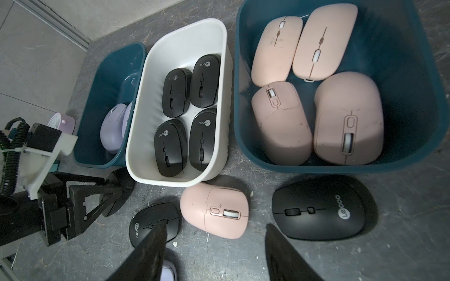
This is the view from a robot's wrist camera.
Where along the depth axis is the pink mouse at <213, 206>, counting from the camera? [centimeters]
20.2 centimeters.
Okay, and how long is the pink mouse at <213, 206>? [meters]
0.098 meters.
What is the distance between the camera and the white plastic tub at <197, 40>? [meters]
0.277 meters.
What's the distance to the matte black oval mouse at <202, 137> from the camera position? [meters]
0.236 meters.
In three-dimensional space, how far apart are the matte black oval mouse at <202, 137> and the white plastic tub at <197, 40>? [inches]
6.5 inches.
